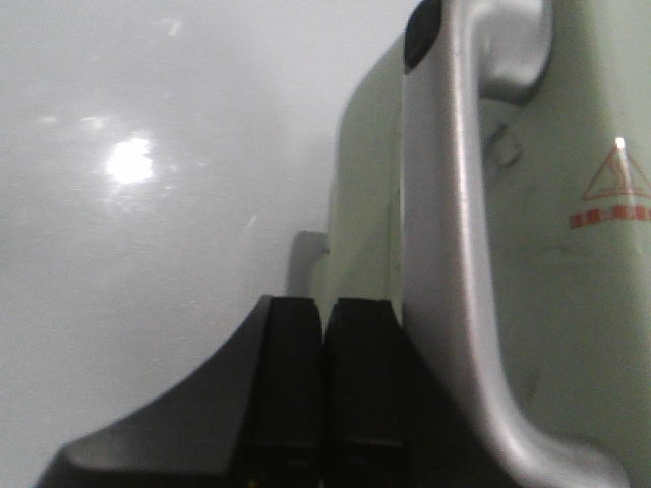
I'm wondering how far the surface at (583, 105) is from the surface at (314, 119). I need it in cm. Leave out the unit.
31
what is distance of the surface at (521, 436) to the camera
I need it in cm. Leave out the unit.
8
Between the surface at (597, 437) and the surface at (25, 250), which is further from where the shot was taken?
surface at (25, 250)
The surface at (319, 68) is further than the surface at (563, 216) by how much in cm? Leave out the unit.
32
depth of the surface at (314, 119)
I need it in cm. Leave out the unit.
42
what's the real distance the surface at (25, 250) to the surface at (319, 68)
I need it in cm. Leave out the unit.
27
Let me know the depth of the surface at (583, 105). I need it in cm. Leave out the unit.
12
